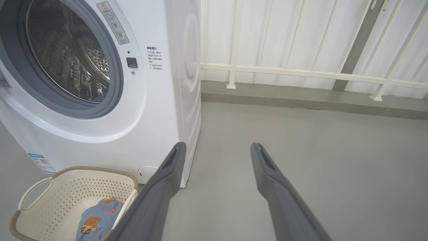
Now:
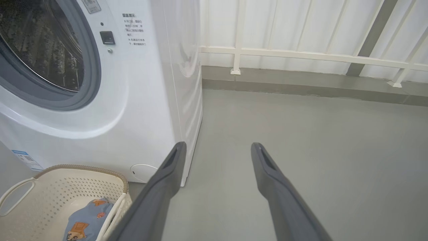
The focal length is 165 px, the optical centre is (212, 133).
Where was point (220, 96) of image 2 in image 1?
[217, 108]
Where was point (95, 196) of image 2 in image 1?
[104, 196]
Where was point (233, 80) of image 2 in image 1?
[229, 94]
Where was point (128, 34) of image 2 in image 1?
[150, 61]
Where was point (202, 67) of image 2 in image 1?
[201, 81]
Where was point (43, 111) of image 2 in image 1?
[66, 118]
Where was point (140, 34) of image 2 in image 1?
[159, 62]
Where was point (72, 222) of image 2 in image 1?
[85, 217]
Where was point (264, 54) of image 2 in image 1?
[257, 71]
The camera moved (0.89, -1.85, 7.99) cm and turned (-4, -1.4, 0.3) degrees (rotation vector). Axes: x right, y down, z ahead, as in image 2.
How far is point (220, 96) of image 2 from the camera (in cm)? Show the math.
Match in image 1: (217, 108)
Lens distortion: small
With the camera's turn undone = (217, 108) rotated by (4, 1.4, -0.3) degrees = (221, 96)
Shift in x = 221 − 220 = 1 px, too small to triangulate
Depth by eye ≈ 106.0 cm
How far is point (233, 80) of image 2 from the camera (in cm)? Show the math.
Match in image 1: (229, 94)
Lens distortion: small
With the camera's turn undone = (229, 94) rotated by (4, 1.4, -0.3) degrees = (233, 81)
Shift in y = 81 − 80 = 1 px, too small to triangulate
Depth by eye ≈ 108.8 cm
